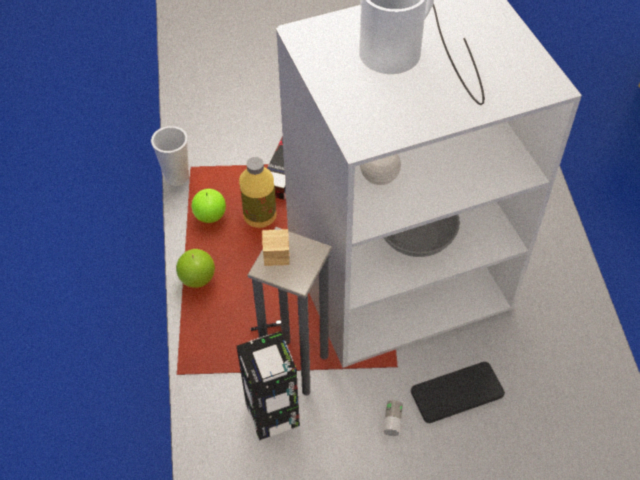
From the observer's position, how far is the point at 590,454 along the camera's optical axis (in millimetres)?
1385

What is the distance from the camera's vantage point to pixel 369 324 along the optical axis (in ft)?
4.970

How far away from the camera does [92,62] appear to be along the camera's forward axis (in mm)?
2877

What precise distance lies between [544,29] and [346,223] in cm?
204.2

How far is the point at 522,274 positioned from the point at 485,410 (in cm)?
22.7

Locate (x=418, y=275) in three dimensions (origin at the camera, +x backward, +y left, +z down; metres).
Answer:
(-1.374, -0.151, 0.054)

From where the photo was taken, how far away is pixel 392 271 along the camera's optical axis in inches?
54.26

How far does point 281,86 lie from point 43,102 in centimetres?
169.5

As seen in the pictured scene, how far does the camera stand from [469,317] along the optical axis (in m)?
1.522

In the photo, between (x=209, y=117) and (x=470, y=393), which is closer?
(x=470, y=393)

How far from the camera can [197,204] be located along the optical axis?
1.619 meters

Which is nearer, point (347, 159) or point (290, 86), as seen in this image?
point (347, 159)

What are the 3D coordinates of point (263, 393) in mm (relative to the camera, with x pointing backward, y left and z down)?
(-1285, 81, 220)

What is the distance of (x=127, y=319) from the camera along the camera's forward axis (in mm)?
2301

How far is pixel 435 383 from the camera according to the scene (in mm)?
1450

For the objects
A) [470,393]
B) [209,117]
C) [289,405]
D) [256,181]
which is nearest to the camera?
[289,405]

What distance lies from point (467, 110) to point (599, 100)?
1.794 metres
